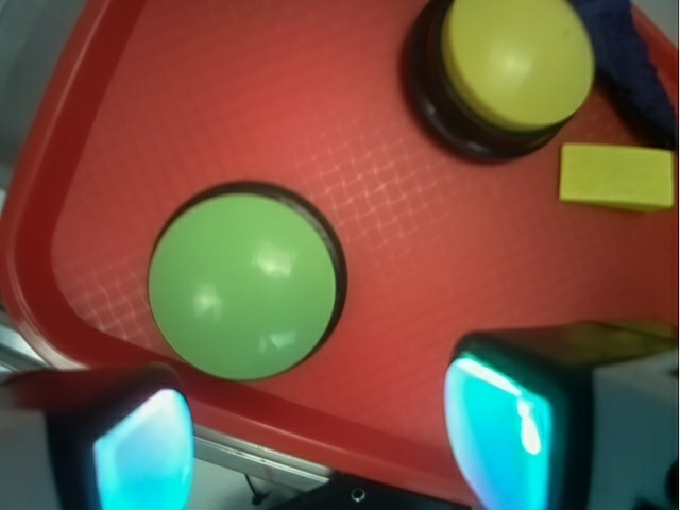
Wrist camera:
With a barrier placed midway between the yellow button seen at (517, 57) and the green button seen at (244, 286), which side of it in the image, right or left, would the arm reach to grab the yellow button seen at (517, 57)?
=> right
From the camera's view, to catch the yellow button seen at (517, 57) before it topples sideways into the green button seen at (244, 286), put the support on its left or right side?
=> left
